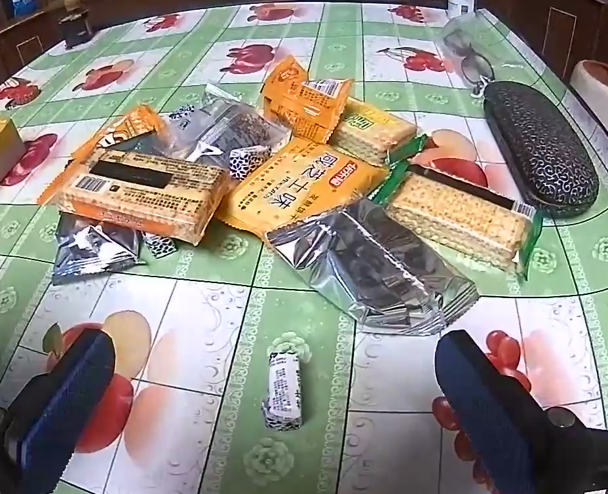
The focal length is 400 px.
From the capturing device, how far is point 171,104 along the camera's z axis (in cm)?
37.4

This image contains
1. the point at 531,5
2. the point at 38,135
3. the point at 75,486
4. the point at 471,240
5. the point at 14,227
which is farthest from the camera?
the point at 531,5

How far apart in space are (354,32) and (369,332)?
42.2 centimetres

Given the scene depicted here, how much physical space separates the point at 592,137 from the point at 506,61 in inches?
5.64

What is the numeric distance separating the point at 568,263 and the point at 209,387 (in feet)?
0.742

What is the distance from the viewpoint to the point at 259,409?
0.181 metres

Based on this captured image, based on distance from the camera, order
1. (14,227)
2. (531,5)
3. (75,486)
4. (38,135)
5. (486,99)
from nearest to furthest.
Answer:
(75,486), (14,227), (486,99), (38,135), (531,5)

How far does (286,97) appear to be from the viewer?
299 millimetres

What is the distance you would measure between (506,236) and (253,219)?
0.151m

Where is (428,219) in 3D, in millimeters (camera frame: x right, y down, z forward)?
(74, -15, 232)

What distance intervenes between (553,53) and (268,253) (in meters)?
1.376

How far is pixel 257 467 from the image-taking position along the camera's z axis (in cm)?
16.2

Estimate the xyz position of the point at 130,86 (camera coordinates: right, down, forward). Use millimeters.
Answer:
(-203, -189, 418)

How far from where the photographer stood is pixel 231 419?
0.178 meters

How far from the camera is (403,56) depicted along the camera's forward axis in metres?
0.417

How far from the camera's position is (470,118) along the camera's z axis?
1.085 ft

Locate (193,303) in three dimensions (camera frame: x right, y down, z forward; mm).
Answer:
(-62, 32, 222)

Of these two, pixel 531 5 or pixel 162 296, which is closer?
pixel 162 296

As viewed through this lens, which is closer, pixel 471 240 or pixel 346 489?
pixel 346 489

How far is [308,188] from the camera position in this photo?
25.2cm

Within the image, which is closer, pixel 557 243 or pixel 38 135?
pixel 557 243

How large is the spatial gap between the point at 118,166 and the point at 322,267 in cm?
14.8

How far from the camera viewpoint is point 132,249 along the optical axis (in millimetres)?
236
